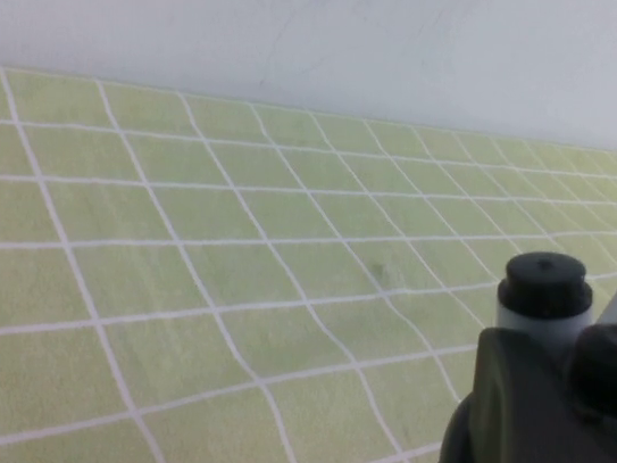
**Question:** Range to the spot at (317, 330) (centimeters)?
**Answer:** About 29 centimeters.

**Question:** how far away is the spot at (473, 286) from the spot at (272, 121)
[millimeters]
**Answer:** About 157 millimeters.

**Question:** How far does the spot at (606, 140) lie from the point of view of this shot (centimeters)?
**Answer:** About 71 centimeters.

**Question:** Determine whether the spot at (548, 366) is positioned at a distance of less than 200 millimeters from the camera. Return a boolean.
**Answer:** True

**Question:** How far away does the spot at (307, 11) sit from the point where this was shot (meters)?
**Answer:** About 0.42 meters.

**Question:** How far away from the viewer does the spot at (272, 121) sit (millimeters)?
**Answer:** About 427 millimeters.

